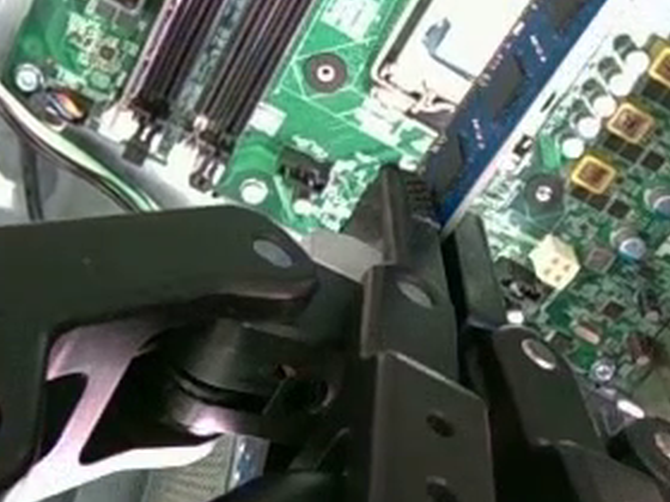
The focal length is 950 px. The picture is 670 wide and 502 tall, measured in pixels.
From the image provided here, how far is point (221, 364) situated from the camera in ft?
0.356

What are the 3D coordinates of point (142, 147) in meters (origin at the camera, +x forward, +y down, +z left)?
(0.272, -0.029, 0.055)

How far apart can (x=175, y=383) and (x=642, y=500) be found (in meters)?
0.052

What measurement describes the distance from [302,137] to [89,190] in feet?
0.235

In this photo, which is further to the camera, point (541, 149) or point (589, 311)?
point (589, 311)

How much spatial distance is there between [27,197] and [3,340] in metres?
0.232

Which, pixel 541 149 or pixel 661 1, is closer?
pixel 661 1

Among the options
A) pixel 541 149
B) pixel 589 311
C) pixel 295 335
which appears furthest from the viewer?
pixel 589 311

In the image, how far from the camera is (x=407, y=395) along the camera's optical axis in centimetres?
9.4

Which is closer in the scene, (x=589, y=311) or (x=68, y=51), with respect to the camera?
(x=68, y=51)

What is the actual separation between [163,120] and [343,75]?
53 mm

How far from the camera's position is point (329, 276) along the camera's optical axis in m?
0.126

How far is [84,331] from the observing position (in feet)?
0.292

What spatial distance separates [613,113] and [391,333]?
177 millimetres

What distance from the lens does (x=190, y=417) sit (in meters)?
0.109

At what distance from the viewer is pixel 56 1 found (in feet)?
0.868

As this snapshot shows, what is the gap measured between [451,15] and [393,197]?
0.119 metres

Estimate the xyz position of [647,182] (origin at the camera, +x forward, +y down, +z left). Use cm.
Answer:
(28.4, -2.0, -9.4)

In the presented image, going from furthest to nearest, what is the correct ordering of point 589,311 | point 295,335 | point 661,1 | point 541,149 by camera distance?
1. point 589,311
2. point 541,149
3. point 661,1
4. point 295,335

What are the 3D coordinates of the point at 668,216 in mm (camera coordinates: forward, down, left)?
(288, -10, -102)

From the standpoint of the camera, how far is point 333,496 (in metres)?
0.086

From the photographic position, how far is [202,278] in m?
0.104

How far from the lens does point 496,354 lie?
0.121m
